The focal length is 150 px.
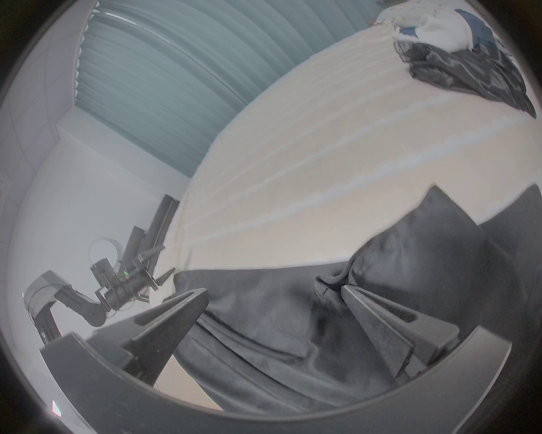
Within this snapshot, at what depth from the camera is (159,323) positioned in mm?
45

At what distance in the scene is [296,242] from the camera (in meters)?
0.162

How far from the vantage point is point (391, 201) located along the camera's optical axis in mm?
108

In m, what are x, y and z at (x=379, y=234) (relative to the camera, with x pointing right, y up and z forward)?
(0.089, -0.014, 0.103)

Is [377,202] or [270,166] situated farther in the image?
[270,166]

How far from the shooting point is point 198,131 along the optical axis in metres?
1.543

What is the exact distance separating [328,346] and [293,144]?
0.289 meters

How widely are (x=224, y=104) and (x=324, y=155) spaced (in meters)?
1.621

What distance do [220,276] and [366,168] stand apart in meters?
0.258

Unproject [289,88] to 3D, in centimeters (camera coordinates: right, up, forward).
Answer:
(7.5, 52.2, 47.4)

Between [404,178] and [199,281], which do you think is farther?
[199,281]

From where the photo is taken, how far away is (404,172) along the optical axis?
0.106 m

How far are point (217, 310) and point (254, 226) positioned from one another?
145mm

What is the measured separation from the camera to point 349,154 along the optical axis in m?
0.160

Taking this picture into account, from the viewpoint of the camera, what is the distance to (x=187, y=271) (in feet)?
1.113

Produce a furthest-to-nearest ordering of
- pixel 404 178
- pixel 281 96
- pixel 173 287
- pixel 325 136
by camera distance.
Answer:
1. pixel 281 96
2. pixel 173 287
3. pixel 325 136
4. pixel 404 178

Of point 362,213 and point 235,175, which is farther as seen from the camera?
point 235,175

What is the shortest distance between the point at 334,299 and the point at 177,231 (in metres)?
0.697

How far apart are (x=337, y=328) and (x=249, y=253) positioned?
0.481 ft

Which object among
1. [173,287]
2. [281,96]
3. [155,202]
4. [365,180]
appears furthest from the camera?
[155,202]

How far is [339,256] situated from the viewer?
12.3 centimetres

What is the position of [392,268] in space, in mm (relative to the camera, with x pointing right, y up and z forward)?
(90, -37, 87)

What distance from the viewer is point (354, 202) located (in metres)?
0.134
